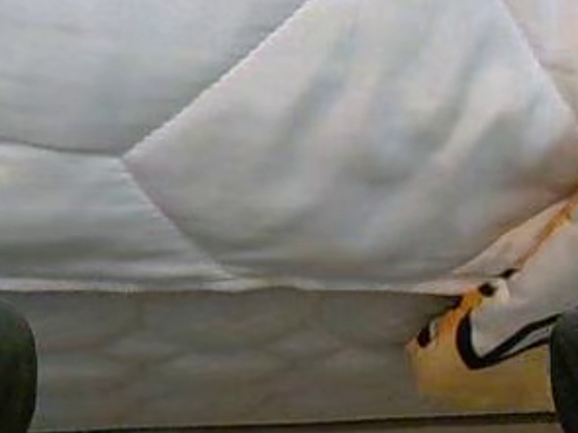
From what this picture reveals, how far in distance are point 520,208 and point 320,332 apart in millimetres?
96

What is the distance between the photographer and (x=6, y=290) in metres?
0.255

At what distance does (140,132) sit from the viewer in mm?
223

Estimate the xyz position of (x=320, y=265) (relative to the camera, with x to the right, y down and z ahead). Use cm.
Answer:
(1.0, 1.6, 26.1)

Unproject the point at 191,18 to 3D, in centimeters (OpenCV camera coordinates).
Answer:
(-2.7, -5.3, 21.6)

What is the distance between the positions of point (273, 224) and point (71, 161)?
0.208ft

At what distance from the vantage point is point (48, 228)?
0.765 ft

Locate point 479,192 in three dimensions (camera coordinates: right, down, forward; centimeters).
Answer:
(5.8, -0.7, 24.9)

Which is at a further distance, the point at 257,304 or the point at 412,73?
the point at 257,304

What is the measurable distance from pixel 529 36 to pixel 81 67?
0.126 meters

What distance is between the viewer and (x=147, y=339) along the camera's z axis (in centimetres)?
30.8

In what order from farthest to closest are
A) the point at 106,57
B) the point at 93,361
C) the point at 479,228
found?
the point at 93,361 > the point at 479,228 > the point at 106,57

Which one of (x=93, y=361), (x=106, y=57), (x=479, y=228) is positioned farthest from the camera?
(x=93, y=361)

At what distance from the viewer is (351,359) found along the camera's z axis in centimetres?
34.3

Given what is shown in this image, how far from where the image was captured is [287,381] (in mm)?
365

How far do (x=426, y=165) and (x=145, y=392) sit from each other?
193 millimetres

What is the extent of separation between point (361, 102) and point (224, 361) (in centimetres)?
14.8

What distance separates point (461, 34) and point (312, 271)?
87 millimetres

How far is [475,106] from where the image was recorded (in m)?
0.236

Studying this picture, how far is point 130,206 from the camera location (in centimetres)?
23.4

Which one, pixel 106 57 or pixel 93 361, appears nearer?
pixel 106 57

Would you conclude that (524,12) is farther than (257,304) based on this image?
No

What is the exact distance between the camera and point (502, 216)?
0.256m
